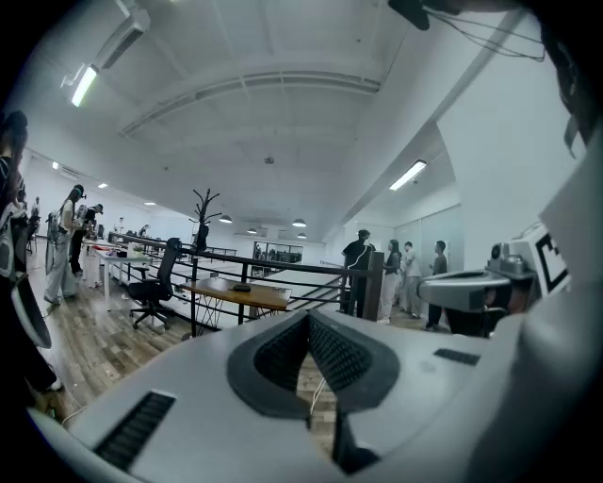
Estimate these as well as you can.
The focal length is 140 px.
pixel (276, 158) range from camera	11.3 feet
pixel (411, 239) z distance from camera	10.9 feet
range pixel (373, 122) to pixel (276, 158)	8.4 feet
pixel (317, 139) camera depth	8.9 feet
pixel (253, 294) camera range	4.0 feet
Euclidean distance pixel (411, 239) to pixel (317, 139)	11.3 feet
